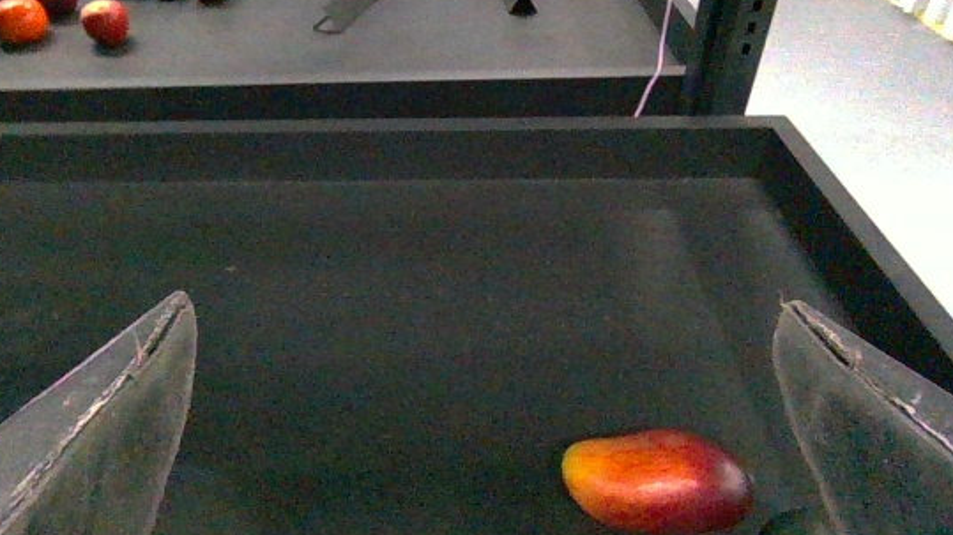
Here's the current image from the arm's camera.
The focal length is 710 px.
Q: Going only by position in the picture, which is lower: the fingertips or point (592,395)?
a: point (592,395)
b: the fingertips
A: a: point (592,395)
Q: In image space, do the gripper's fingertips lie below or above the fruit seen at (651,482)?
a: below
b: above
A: b: above
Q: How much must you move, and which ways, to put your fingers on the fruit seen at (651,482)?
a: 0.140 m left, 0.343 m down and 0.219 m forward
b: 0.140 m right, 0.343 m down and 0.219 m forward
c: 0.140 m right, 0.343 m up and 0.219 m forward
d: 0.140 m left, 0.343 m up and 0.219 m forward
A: b: 0.140 m right, 0.343 m down and 0.219 m forward
